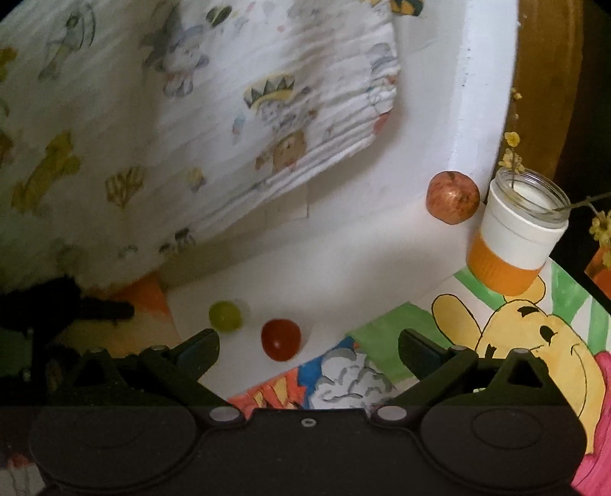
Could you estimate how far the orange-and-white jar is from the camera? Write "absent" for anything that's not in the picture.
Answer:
Around 19 cm.
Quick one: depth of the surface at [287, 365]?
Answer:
Looks like 21 cm.
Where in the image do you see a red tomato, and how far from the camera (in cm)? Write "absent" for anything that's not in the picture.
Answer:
[281, 340], 20 cm
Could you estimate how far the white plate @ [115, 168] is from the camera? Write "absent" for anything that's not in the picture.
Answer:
absent
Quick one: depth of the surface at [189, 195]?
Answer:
That's 20 cm.
